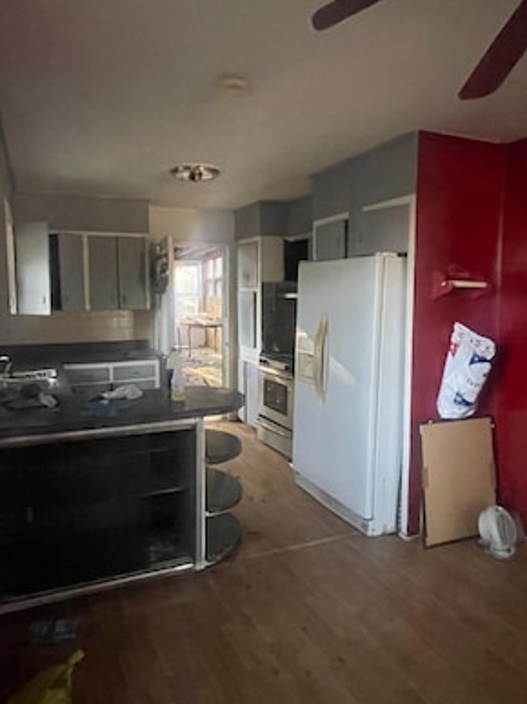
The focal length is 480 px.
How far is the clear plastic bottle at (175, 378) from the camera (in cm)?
259.2
